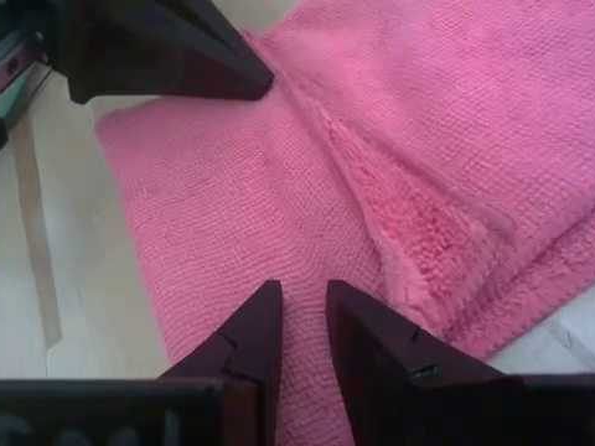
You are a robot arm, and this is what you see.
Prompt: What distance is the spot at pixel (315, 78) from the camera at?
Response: 0.159 m

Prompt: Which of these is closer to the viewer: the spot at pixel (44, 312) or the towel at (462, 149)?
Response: the towel at (462, 149)

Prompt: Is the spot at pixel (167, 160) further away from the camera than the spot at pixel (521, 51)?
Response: yep

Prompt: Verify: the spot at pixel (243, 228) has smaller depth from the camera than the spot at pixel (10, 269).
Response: yep

